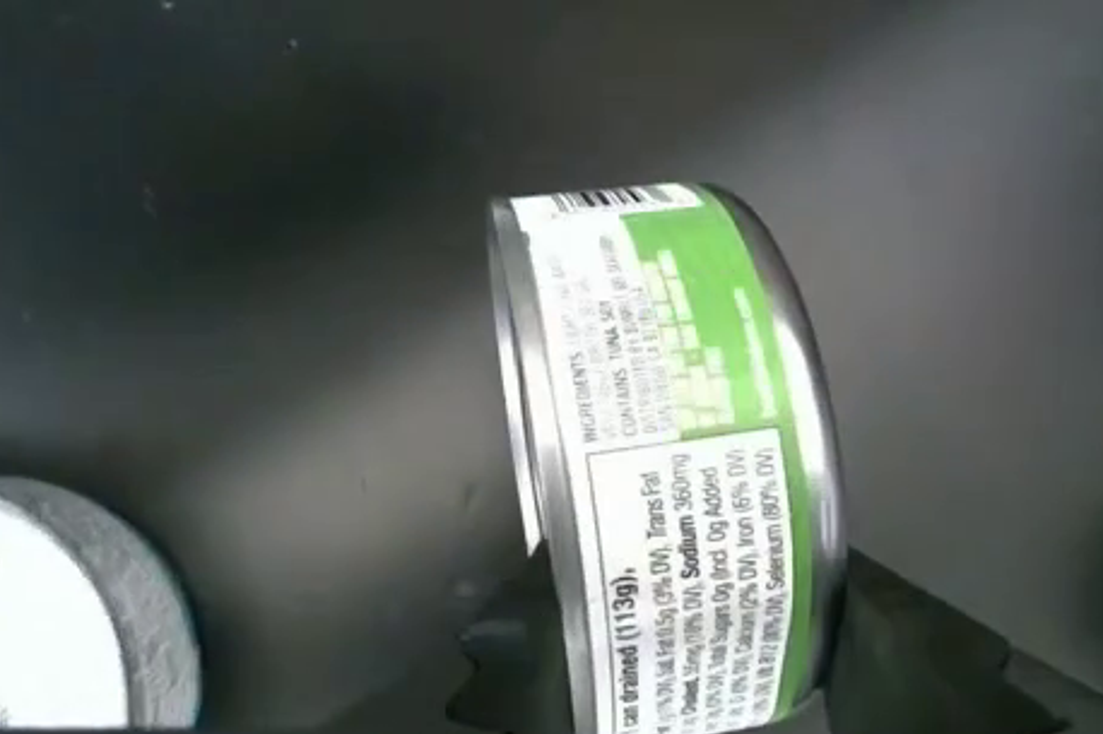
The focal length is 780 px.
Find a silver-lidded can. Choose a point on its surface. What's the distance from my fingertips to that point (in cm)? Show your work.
Where the fingertips would meet: at (679, 576), depth ≈ 11.0 cm
Silver-lidded can: at (673, 419), depth ≈ 8.6 cm
Ahead = object depth - fingertip depth = 8.6 - 11.0 = -2.4 cm
Right of the fingertips ≈ -0.3 cm
Down from the fingertips ≈ -2.1 cm
Total distance = sqrt(ahead^2 + right^2 + down^2) = sqrt((-2.4)^2 + (-0.3)^2 + (-2.1)^2) = 3.2 cm
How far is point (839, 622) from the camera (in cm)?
7.9
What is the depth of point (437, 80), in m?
0.178
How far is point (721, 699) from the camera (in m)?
0.095
